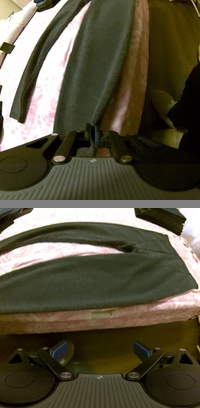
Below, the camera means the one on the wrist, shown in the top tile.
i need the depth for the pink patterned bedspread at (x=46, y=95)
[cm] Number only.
26.0
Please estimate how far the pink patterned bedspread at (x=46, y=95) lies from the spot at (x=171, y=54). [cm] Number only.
94.2
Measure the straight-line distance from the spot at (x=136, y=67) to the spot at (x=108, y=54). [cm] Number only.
5.8
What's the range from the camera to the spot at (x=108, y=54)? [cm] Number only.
20.5
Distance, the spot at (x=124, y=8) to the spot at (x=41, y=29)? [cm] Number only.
47.4
